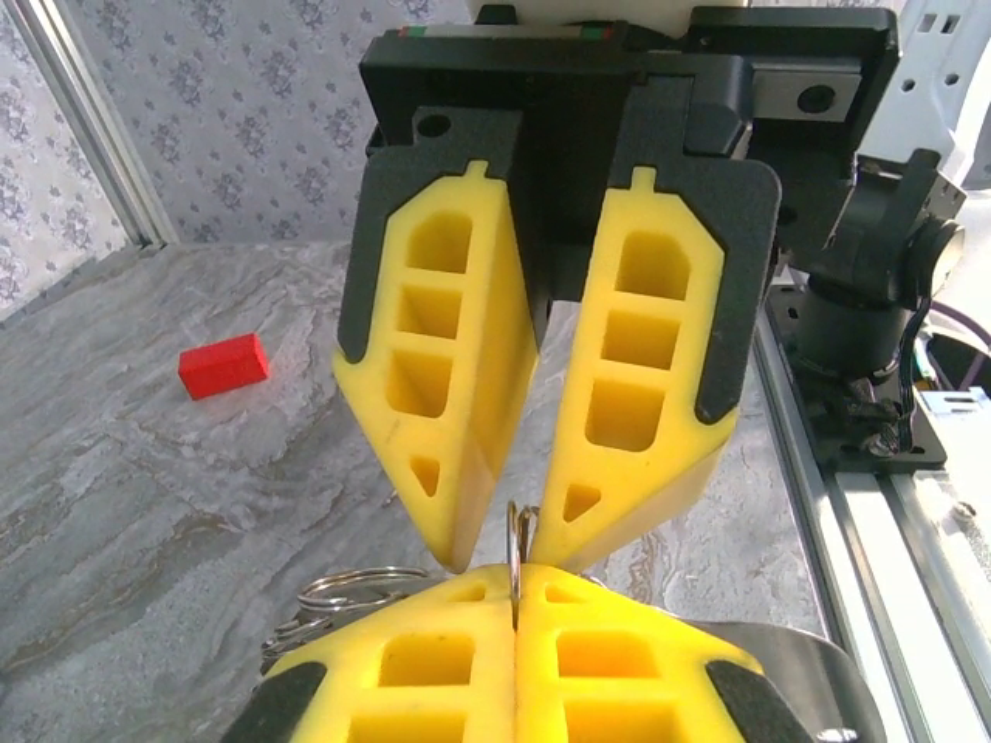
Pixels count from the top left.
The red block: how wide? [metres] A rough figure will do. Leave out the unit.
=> 0.04
